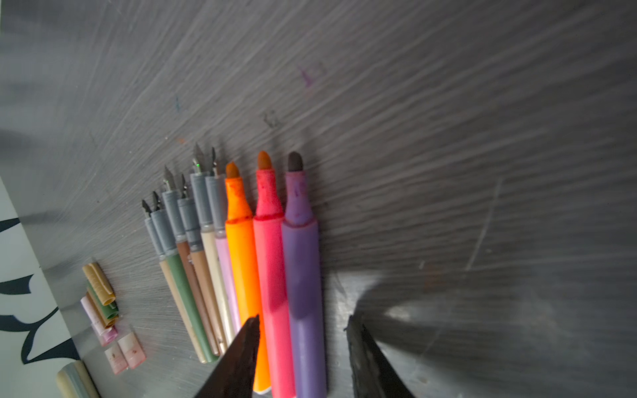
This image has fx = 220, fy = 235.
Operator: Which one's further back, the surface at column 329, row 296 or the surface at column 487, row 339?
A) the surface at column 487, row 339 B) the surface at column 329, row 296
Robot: B) the surface at column 329, row 296
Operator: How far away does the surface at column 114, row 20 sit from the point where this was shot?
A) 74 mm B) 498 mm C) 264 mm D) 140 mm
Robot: D) 140 mm
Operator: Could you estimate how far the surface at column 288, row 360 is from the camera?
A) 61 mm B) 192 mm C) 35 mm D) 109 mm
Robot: D) 109 mm
